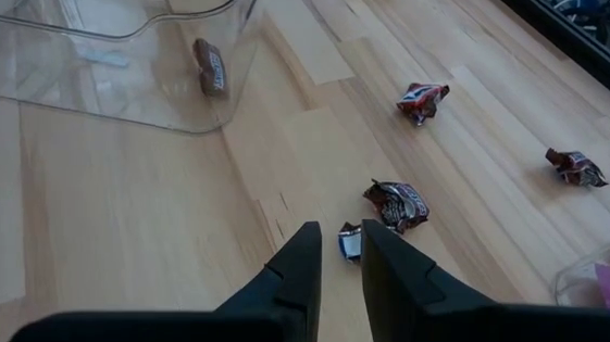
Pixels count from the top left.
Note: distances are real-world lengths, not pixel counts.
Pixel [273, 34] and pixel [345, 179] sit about 18 cm from each other.
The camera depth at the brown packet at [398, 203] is 23 cm.
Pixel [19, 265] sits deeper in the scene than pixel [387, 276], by 13 cm.
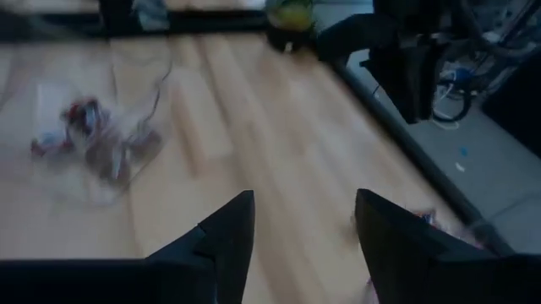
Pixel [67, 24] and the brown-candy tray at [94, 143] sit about 28 cm from each other.
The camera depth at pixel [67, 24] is 47 cm.
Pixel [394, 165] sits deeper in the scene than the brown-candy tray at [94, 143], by 7 cm.
